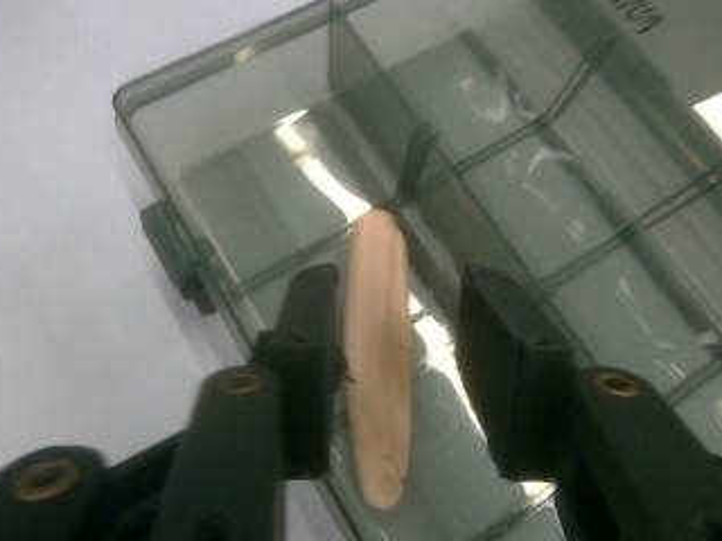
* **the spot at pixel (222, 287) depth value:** 11.0 cm
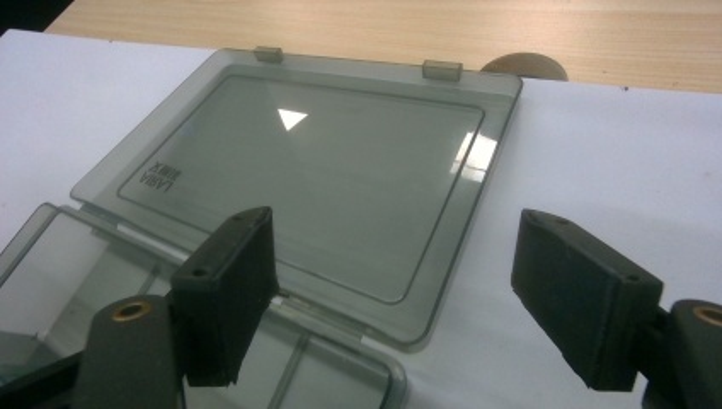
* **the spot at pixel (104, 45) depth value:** 33.4 cm
